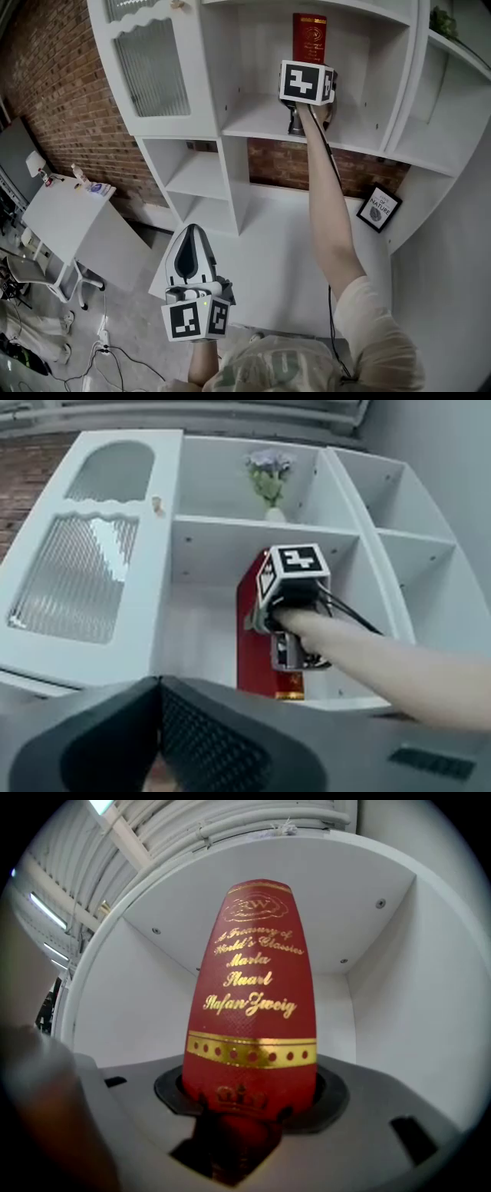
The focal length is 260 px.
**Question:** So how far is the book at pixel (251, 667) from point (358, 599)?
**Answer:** 0.251 m

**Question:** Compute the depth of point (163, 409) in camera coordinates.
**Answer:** 1.036 m

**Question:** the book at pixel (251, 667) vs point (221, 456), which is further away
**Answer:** point (221, 456)

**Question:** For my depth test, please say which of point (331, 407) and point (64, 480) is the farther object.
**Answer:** point (331, 407)

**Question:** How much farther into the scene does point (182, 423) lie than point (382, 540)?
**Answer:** 0.590 m

